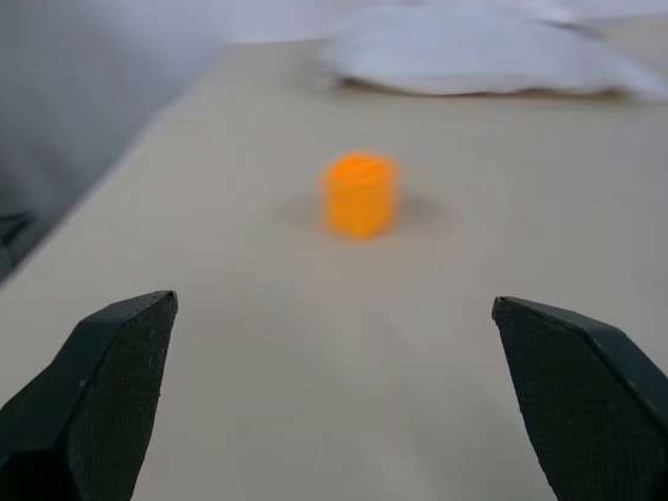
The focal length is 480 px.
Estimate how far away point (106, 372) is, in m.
0.068
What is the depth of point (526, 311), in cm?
9.1
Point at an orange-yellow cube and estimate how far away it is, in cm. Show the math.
Location: (359, 193)
Endpoints: (358, 151), (358, 239)
Size in the image = 239 - 151 = 88 px
Actual size: about 5.5 cm
Depth = focal length * actual size / size in the image = 480 * 5.5 / 88 = 30.0 cm
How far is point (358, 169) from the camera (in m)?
0.286
